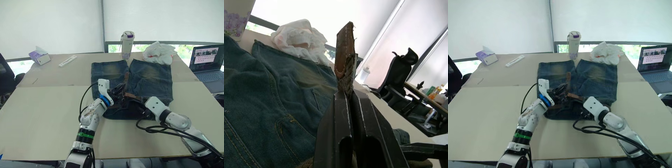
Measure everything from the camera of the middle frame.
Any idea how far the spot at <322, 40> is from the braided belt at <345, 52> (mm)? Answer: 565 mm
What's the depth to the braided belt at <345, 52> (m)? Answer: 0.101 m
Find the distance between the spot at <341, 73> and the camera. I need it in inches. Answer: 4.0 in
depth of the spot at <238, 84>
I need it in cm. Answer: 22.7 cm
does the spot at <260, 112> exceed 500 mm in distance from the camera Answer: No
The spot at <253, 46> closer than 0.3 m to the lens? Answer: No
